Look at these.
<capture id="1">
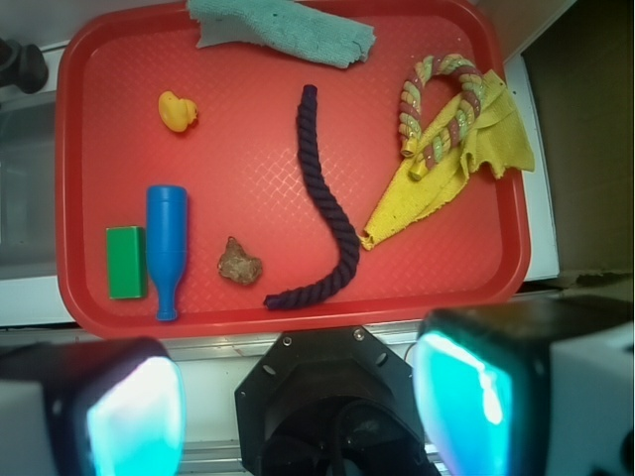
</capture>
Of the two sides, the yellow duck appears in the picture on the left.
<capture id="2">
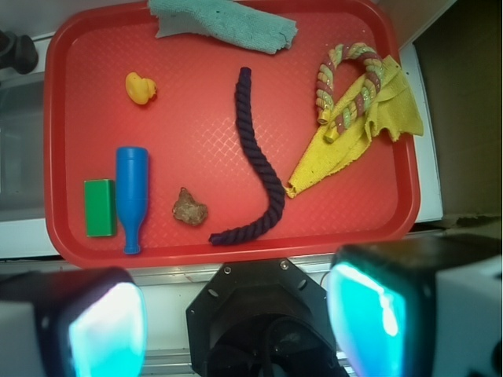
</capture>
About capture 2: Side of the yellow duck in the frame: left.
